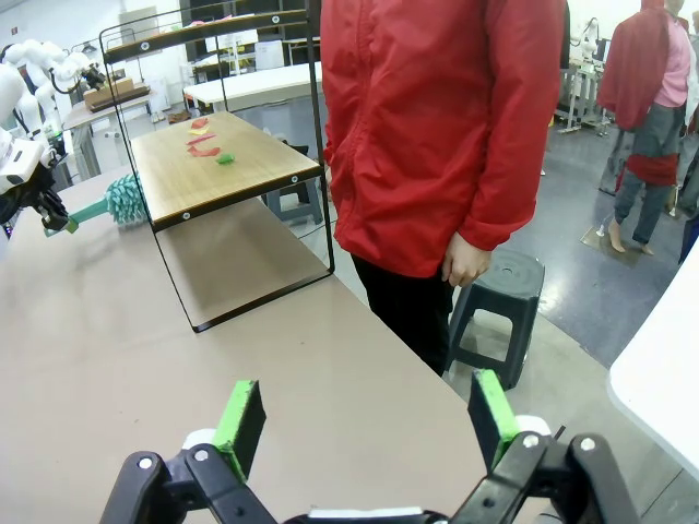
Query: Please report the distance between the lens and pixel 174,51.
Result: 469.4 cm
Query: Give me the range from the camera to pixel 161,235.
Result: 66.6 cm
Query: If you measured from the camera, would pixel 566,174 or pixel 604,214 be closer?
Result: pixel 604,214
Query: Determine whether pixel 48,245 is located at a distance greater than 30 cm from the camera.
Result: yes
